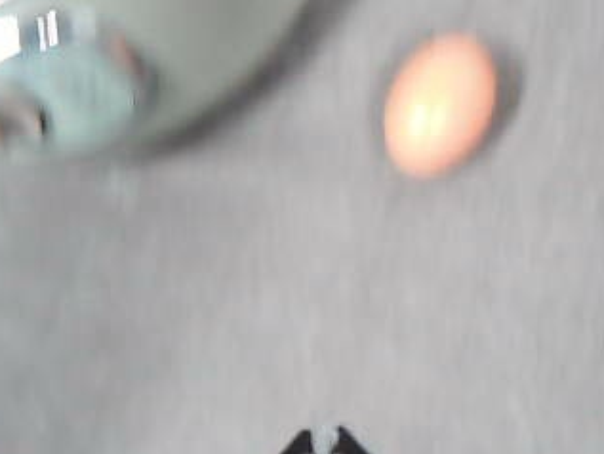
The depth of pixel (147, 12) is 34.6cm.
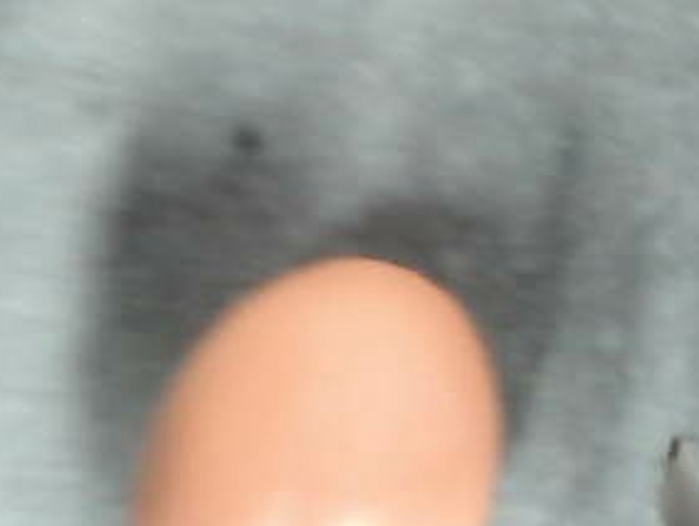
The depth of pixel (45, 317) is 16.7cm.
